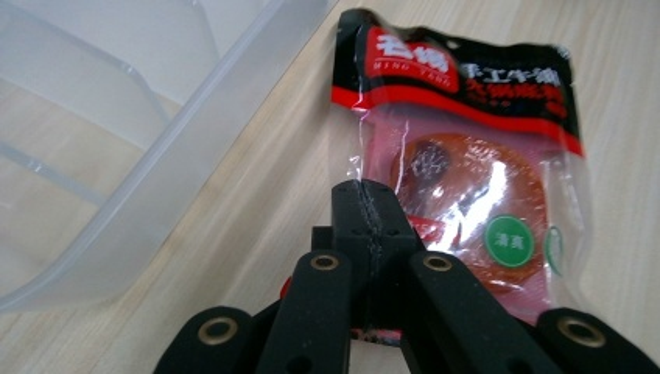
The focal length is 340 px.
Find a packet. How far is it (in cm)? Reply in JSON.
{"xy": [461, 103], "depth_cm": 13.8}
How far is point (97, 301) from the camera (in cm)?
11.4
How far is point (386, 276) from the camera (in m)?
0.076
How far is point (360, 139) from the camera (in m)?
0.139
